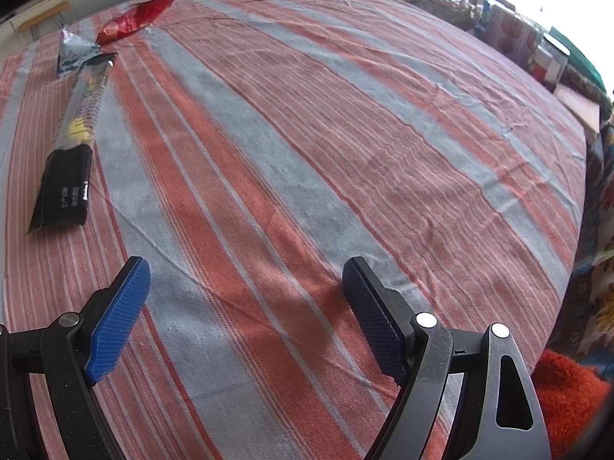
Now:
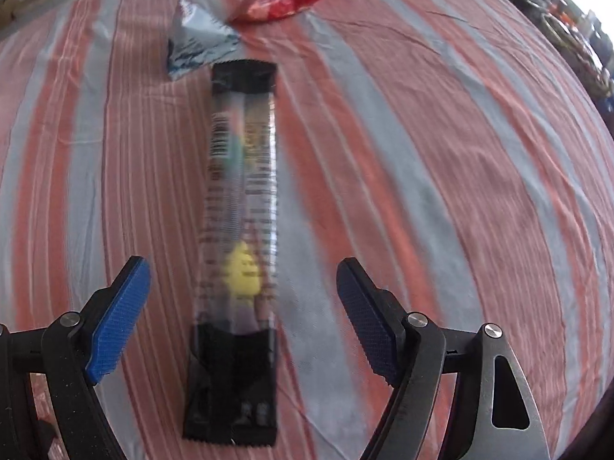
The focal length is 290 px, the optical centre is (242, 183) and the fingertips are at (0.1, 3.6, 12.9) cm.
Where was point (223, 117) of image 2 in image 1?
[79, 76]
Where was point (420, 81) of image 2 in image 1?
[214, 34]
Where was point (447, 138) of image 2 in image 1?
[227, 51]
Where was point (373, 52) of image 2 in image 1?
[184, 31]
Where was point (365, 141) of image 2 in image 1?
[163, 67]
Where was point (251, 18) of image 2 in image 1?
[106, 36]
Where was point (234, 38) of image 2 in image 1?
[96, 48]
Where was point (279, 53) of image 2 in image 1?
[122, 48]
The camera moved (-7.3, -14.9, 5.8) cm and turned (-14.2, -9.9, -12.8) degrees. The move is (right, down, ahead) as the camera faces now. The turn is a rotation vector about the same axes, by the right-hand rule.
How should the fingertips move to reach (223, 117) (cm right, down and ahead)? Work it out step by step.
Same point in image 1: (79, 76)
Lens distortion: too large to triangulate
Depth ≈ 15.7 cm
Right of the camera = (x − centre x) × depth / focal length = (223 − 242) × 15.7 / 290 = -1.0 cm
Down from the camera = (y − centre y) × depth / focal length = (117 − 183) × 15.7 / 290 = -3.6 cm
From the fingertips = (right, down, depth) − fingertips = (-1.0, -3.6, 15.7) − (0.1, 3.6, 12.9) = (-1.1, -7.2, 2.8) cm
Between the fingers? no
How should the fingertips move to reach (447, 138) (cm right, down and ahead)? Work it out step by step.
Same point in image 1: (227, 51)
Lens distortion: noticeable, but triangulation still works here
Corrected for the turn = (227, 51) rotated by (14.2, 9.9, 12.8) degrees = (323, -46)
Disparity in y = -46 − 138 = -184 px
Pixels from centre = -46 − 183 = -229 px
Depth = (focal length × move down − pixels from centre × move ahead) / disparity = (290 × (-14.9) − (-229) × 5.8) / (-184) = (-4321 − (-1328.2)) / (-184) = -2992.8 / (-184) = 16.3 cm
Right of the camera ≈ 14.3 cm
Down from the camera ≈ -3.1 cm
From the fingertips = (right, down, depth) − fingertips = (14.3, -3.1, 16.3) − (0.1, 3.6, 12.9) = (14.2, -6.7, 3.4) cm
Between the fingers? no
